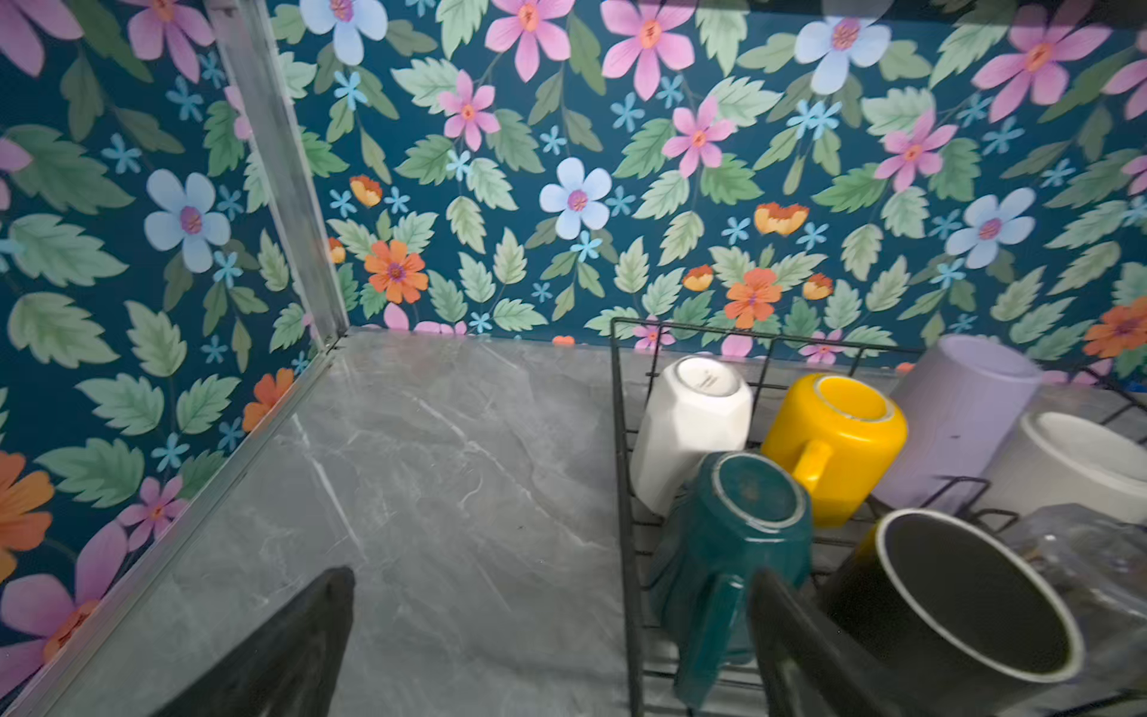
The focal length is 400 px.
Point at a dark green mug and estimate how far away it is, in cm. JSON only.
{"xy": [738, 524], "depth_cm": 20.7}
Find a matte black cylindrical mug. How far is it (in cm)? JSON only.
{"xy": [934, 596], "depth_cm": 23.6}
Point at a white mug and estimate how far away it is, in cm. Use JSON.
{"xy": [699, 411], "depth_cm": 27.9}
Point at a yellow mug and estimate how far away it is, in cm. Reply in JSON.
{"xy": [838, 434], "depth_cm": 28.5}
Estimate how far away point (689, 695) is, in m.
0.21
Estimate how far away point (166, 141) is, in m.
0.37
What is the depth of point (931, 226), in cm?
48.7
